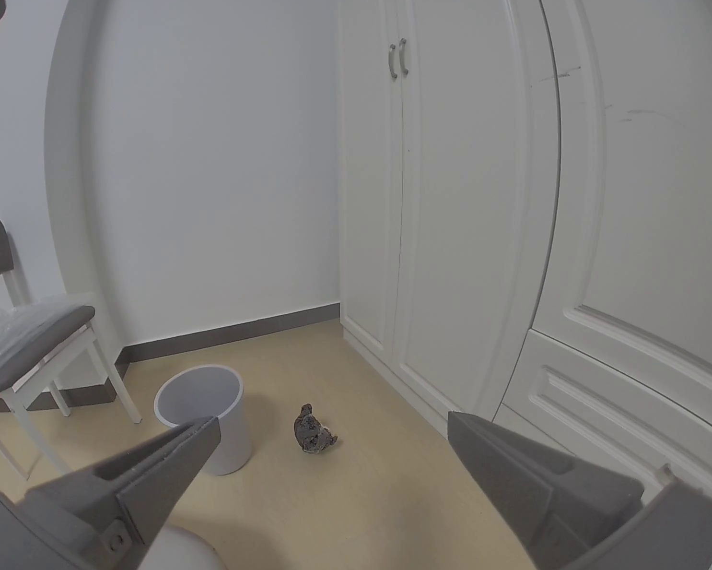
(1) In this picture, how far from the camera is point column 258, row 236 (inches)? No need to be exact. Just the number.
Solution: 42
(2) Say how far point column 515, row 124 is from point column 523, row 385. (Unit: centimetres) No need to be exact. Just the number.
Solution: 49
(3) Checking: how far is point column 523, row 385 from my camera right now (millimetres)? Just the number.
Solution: 425
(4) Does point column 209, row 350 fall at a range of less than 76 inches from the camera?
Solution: yep
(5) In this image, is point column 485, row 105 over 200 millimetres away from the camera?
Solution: yep
